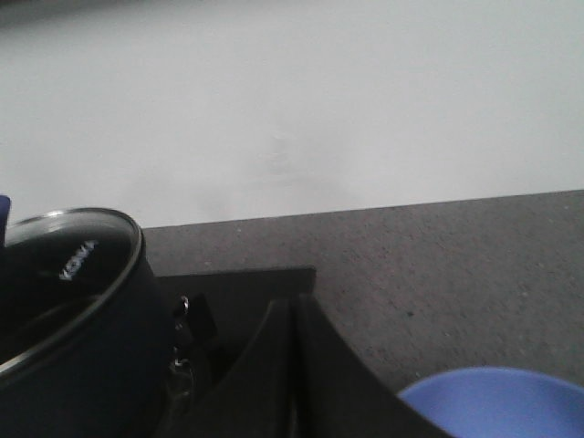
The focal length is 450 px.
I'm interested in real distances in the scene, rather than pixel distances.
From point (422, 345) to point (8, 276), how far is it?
292 mm

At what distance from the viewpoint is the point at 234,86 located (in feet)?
1.535

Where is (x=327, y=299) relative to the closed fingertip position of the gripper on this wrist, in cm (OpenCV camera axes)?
(2.9, 5.3, 30.2)

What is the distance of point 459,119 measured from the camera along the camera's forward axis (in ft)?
1.542

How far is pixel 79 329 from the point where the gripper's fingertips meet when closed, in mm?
153

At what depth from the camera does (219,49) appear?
1.473ft

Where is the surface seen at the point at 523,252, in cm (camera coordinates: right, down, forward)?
(21.3, 4.0, 42.2)

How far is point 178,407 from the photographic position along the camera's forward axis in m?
0.333

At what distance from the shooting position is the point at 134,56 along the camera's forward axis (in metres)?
0.459

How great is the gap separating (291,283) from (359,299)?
2.77 inches

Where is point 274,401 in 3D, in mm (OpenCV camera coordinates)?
(-3, 29, 69)

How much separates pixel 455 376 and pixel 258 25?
35.1 cm

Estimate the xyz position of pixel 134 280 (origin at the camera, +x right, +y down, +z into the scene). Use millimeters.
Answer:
(-92, 41, 257)

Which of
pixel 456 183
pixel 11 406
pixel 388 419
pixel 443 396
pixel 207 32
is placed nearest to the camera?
pixel 388 419

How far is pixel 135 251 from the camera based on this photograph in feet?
0.879

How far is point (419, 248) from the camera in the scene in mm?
454

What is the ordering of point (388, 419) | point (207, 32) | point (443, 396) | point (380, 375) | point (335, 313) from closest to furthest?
1. point (388, 419)
2. point (443, 396)
3. point (380, 375)
4. point (335, 313)
5. point (207, 32)

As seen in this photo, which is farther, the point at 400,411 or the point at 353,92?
the point at 353,92

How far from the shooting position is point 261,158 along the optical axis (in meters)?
0.512

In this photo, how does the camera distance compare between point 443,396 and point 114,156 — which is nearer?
point 443,396

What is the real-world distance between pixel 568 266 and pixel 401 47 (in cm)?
25.1

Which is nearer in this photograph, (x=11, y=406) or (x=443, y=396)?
(x=11, y=406)

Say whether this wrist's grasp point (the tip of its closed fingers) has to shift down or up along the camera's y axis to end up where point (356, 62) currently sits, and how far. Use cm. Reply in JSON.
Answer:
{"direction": "up", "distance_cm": 17.8}

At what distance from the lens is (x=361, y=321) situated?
1.270ft

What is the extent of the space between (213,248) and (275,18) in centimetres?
25.9

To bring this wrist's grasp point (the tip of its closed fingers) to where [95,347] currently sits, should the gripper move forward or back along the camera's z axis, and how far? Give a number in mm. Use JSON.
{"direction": "forward", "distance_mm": 116}

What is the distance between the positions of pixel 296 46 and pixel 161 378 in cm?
32.2
